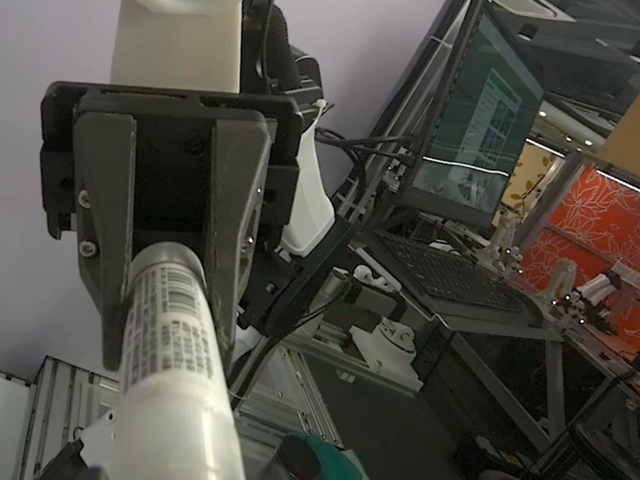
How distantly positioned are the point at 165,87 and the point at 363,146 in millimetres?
604

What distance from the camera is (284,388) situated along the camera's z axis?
1167mm

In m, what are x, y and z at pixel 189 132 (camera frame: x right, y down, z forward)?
(-0.049, -0.037, 0.197)

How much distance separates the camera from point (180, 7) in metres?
0.170

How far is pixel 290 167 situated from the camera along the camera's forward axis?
0.246m

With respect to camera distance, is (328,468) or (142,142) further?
(328,468)

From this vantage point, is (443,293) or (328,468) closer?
(443,293)

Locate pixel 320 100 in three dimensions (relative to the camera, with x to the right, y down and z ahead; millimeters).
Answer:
(-3, -83, 353)

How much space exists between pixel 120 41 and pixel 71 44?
0.522 meters

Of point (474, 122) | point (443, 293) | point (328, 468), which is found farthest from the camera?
point (328, 468)

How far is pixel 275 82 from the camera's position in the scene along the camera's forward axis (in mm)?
327

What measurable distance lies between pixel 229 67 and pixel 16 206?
2.017 ft

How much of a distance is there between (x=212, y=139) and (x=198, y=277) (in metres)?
0.052

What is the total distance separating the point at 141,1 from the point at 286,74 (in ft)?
0.544

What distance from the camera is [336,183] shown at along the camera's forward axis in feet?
2.724

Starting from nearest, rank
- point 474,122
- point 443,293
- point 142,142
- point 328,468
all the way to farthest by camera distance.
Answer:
point 142,142, point 474,122, point 443,293, point 328,468

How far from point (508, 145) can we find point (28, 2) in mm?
676

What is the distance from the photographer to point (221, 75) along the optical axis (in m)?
0.205

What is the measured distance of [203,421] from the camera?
0.108m

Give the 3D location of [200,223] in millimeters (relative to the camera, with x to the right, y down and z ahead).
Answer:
(-45, -6, 203)

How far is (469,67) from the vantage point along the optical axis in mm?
658

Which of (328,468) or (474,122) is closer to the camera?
(474,122)

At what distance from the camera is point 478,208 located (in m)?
0.865
